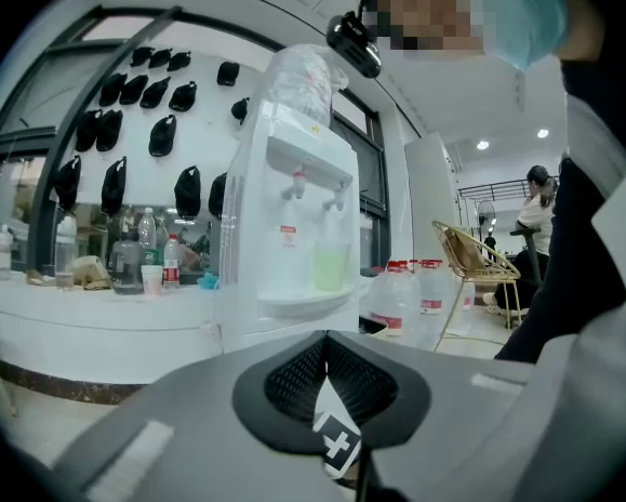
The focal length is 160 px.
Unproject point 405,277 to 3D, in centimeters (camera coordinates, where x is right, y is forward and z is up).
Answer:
(44.5, 70.7, -12.9)

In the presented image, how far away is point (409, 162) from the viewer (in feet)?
4.824

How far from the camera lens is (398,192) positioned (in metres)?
1.569

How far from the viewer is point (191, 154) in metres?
0.694

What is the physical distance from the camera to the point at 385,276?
77.4cm

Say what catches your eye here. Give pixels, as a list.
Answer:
- water dispenser (298,223)

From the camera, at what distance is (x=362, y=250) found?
1.616 meters

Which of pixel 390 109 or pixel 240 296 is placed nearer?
pixel 240 296

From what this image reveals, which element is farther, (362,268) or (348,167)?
(362,268)

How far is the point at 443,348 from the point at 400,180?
63.43 inches

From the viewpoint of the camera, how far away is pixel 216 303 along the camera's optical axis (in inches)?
20.58

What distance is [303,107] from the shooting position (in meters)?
0.364

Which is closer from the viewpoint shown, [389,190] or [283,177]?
[283,177]

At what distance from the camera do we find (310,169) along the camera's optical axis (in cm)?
33.7

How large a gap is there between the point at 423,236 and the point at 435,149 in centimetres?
91.4

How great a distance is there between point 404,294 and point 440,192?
1.198 metres

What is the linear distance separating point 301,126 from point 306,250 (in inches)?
10.55

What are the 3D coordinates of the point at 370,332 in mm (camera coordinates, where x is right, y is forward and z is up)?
(270, 702, -393)
